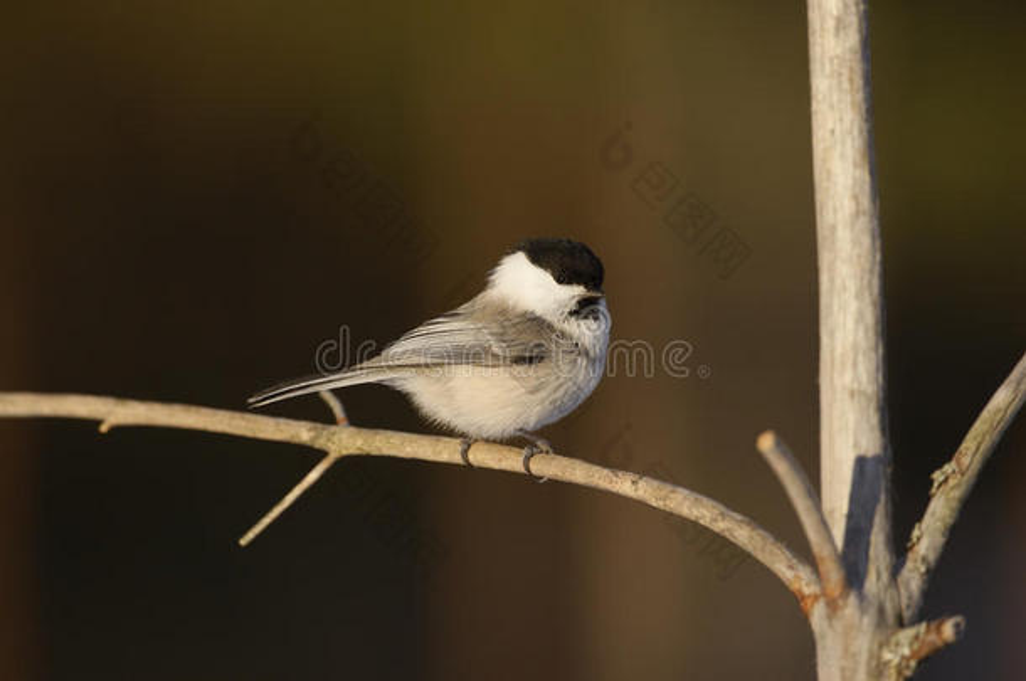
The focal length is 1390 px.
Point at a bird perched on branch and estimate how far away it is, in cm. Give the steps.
Position in the image: (498, 350)
Opposite edges: (249, 404), (606, 306)
Size in pixels = √((606 - 249)² + (404 - 306)²) = 370 px
Physical size ≈ 10.8 cm
Distance = focal length × physical size / size in pixels = 1390 × 10.8 / 370 = 40.6 cm
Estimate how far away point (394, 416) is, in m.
0.464
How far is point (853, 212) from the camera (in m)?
0.266
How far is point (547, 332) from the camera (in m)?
0.413
